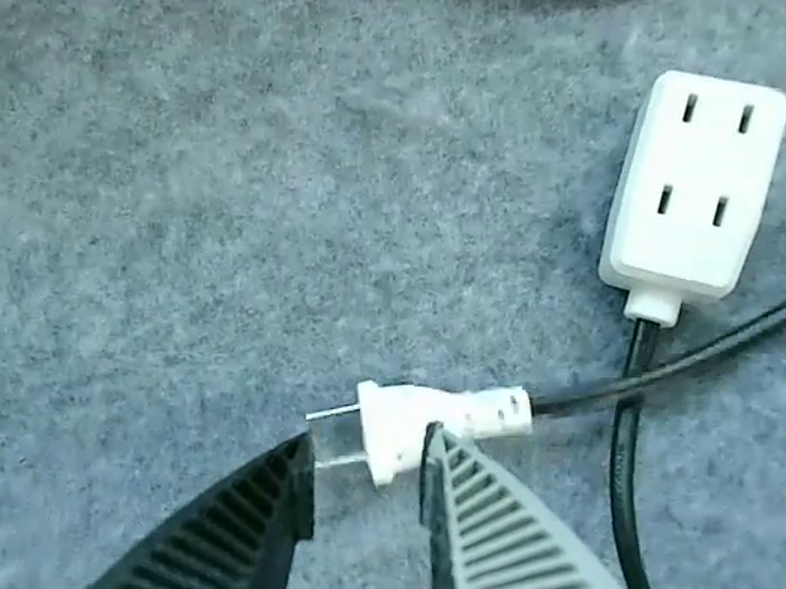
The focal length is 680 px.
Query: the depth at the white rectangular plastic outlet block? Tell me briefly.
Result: 15.3 centimeters, roughly.
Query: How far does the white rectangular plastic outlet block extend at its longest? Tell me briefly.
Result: That's around 5.7 centimeters.
